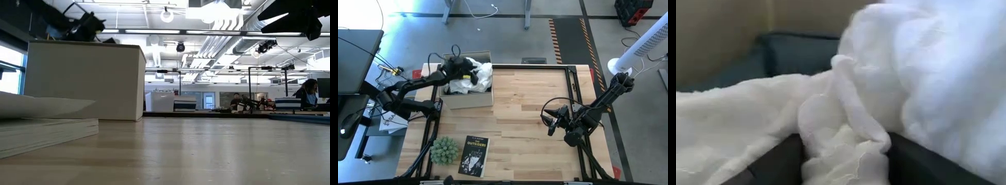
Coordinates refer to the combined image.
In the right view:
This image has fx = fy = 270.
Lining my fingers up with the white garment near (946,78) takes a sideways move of 2.9 centimeters right.
